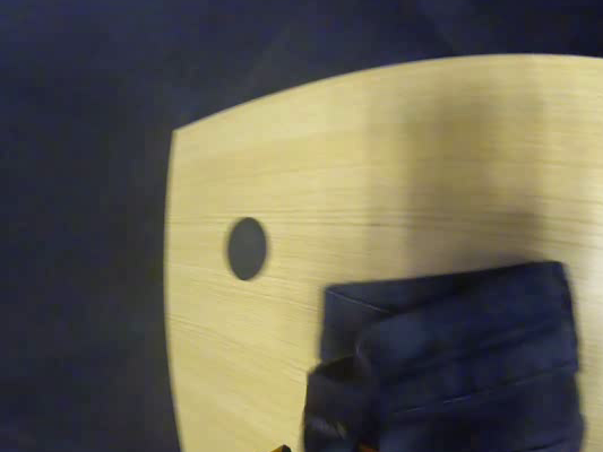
the black cloth wall at (14, 227) / the jeans at (466, 373) distance: 15 inches
measured depth of the jeans at (466, 373): 6 inches
the wooden table at (444, 148) depth: 8 inches
lens-to-black cloth wall at (14, 227) distance: 10 inches
point (122, 388) farther than point (232, 353) by: 2 inches
est. distance the wooden table at (444, 148) to point (326, 250): 4 inches
